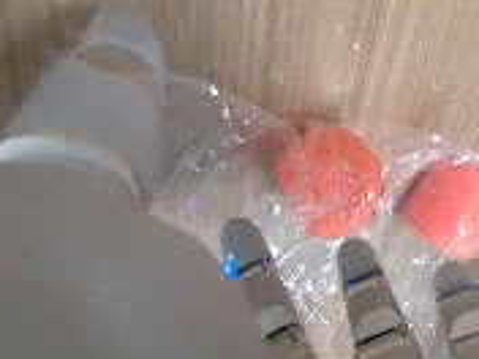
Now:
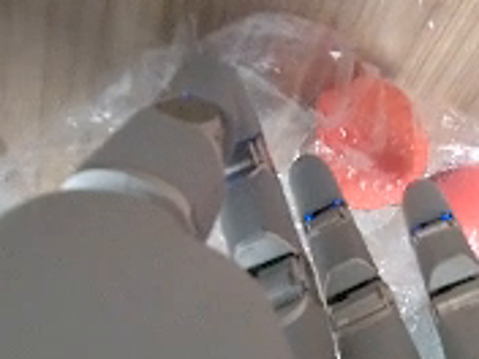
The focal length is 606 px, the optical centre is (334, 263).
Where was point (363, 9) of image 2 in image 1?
[289, 49]
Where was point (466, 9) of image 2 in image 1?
[385, 24]
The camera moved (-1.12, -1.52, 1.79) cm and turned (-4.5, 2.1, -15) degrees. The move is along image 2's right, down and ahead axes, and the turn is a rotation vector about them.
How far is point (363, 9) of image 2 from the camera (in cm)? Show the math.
Match in image 1: (289, 49)
Lens distortion: small, but non-square pixels can throw off triangulation
Depth ≈ 17.7 cm
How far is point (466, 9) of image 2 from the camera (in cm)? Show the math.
Match in image 1: (385, 24)
Lens distortion: small, but non-square pixels can throw off triangulation
Depth ≈ 21.3 cm
